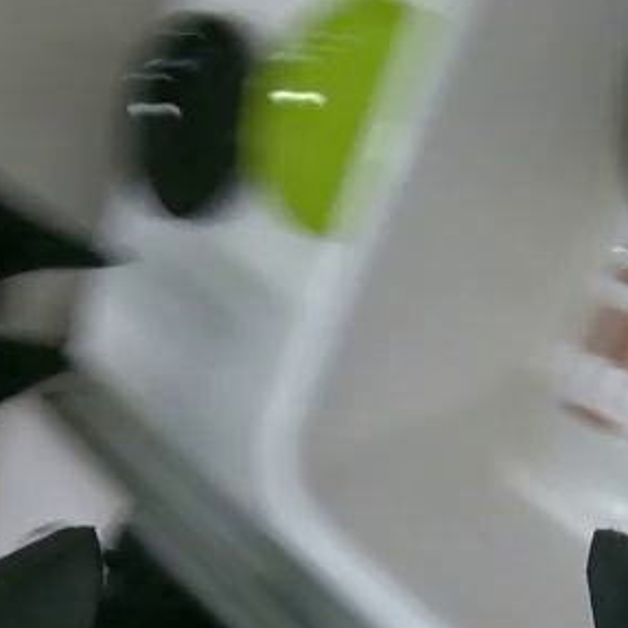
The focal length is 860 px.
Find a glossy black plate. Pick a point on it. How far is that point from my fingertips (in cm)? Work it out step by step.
Where the fingertips would meet: at (339, 548), depth ≈ 14.9 cm
Glossy black plate: at (187, 82), depth ≈ 64.9 cm
Forward = object depth - fingertip depth = 64.9 - 14.9 = 50.0 cm
Right of the fingertips ≈ -13.6 cm
Down from the fingertips ≈ -29.0 cm
Total distance = √(forward² + right² + down²) = √(50.0² + (-13.6)² + (-29.0)²) = 59.4 cm
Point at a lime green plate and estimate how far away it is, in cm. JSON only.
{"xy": [314, 88], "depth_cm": 56.5}
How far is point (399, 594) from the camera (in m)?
0.321
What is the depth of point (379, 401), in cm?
37.6
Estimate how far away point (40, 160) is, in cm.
70.2
